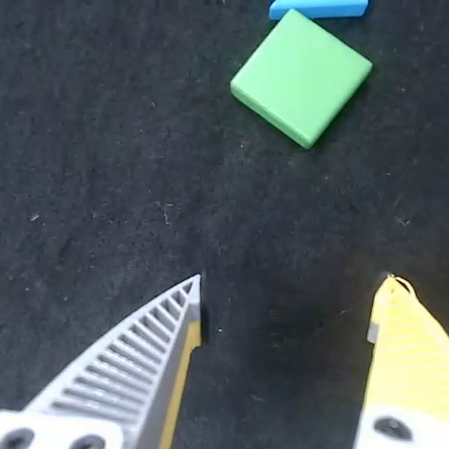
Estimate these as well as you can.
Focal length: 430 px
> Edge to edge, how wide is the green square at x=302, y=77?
36 mm
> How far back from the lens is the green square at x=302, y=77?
150 mm
